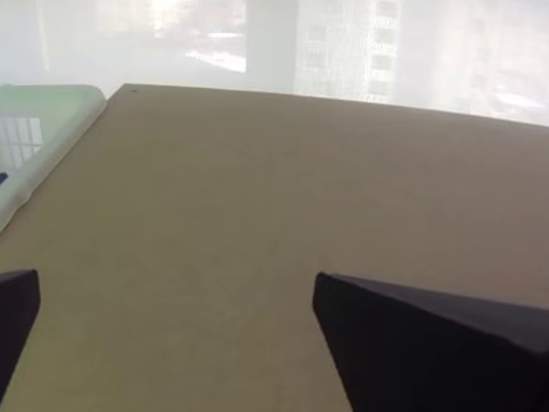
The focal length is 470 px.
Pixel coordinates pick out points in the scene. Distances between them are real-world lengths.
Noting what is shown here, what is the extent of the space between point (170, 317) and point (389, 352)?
8.12 inches

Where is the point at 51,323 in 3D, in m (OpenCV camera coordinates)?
(-0.129, 0.073, 0.252)

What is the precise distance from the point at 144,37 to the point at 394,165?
522mm

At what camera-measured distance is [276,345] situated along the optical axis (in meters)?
0.259

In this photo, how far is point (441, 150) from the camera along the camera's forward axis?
472 mm

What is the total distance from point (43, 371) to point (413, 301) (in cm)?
21.7

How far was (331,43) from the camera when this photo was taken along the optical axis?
737 millimetres

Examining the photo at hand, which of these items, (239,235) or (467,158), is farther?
(467,158)

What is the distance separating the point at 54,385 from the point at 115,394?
0.112 ft

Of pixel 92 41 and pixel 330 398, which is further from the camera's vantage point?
pixel 92 41

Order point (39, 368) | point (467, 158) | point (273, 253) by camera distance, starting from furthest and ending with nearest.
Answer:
1. point (467, 158)
2. point (273, 253)
3. point (39, 368)

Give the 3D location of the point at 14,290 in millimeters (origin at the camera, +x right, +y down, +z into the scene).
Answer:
(-52, 18, 85)

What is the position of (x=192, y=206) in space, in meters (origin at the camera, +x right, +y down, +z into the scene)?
(-0.063, 0.001, 0.365)

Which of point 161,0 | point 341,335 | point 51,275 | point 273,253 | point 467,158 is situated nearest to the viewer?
point 341,335

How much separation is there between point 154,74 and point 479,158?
0.567m

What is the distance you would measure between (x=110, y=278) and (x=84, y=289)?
1.9 cm

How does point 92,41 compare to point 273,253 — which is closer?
point 273,253

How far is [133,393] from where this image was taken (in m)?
0.223

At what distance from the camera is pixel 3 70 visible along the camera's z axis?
31.77 inches

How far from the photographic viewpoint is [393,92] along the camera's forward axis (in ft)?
2.546

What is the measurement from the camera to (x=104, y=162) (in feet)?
1.340

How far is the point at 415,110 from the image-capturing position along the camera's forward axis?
0.552 m

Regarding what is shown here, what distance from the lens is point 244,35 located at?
0.740 meters
